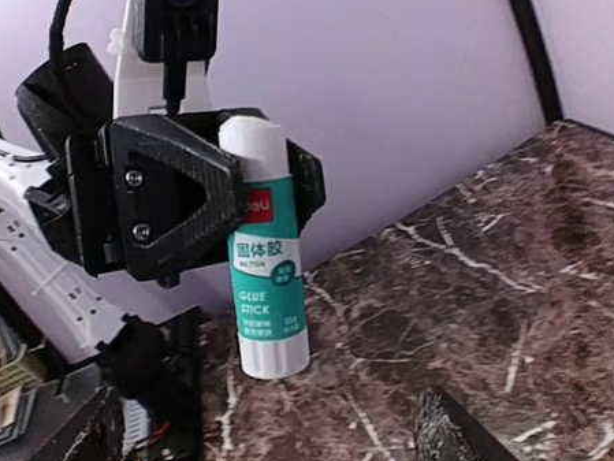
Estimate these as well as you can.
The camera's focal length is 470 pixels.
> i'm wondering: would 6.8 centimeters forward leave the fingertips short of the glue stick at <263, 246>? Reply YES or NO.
NO
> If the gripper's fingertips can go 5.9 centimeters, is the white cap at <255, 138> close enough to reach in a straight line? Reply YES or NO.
NO
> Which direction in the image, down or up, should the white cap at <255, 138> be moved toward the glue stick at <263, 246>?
down
